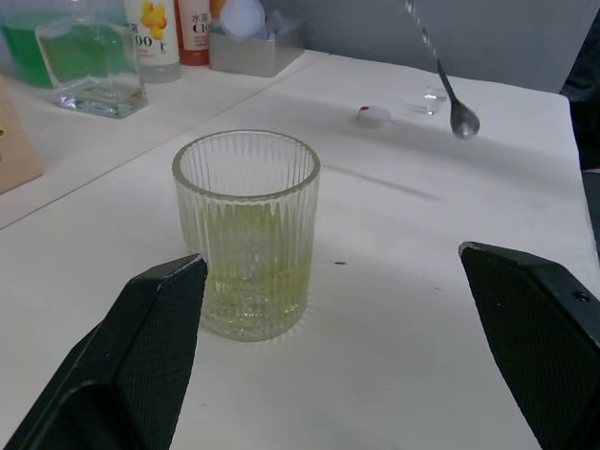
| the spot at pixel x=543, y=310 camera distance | 69 mm. |
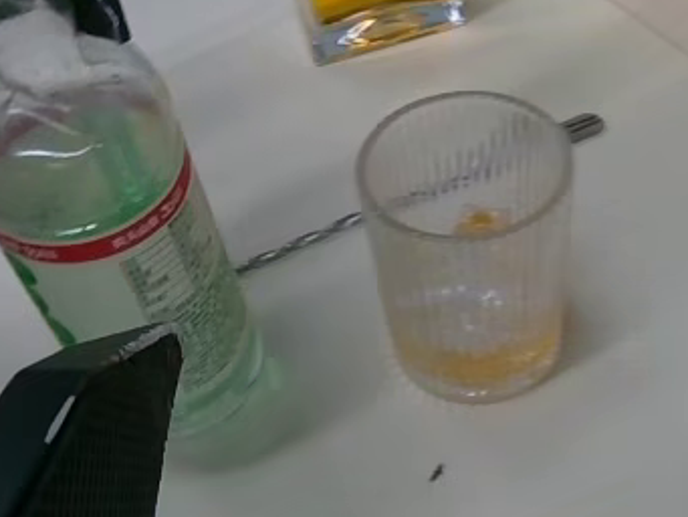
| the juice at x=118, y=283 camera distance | 219 mm. |
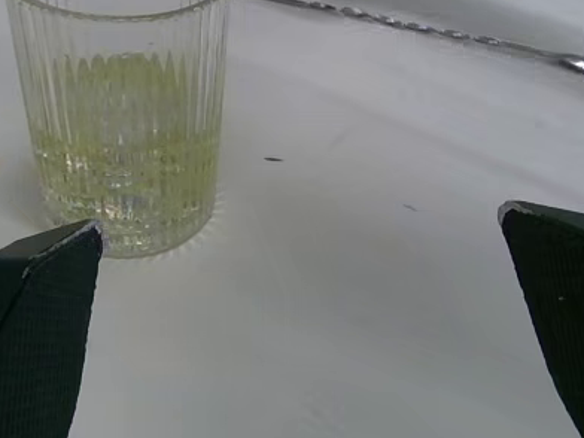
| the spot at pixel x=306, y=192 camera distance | 251 mm. |
